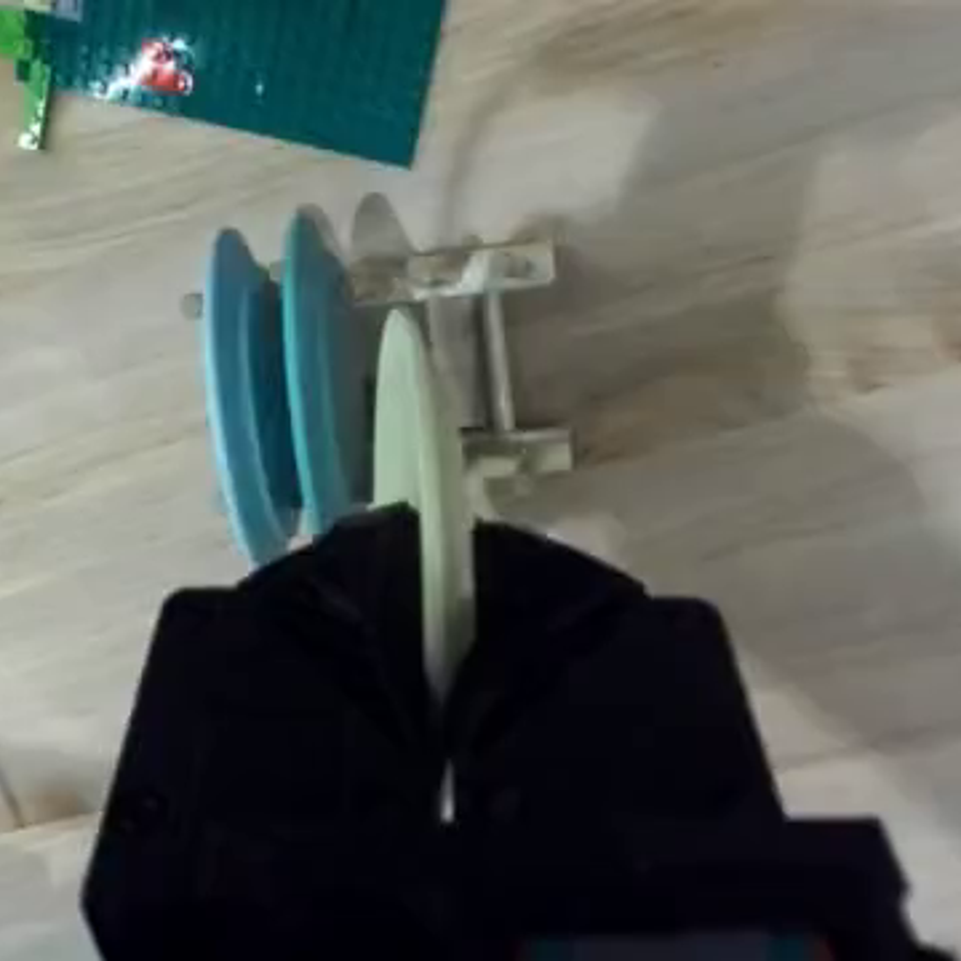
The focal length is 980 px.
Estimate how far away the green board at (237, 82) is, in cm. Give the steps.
Real size ≈ 14.6 cm
Endpoints: (54, 82), (428, 82)
Size in pixels = 428 - 54 = 374 px
Depth = focal length · real size / size in pixels = 980 · 14.6 / 374 = 38.3 cm
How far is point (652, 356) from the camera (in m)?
0.361
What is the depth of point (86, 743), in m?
0.434
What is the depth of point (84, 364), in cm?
40.1
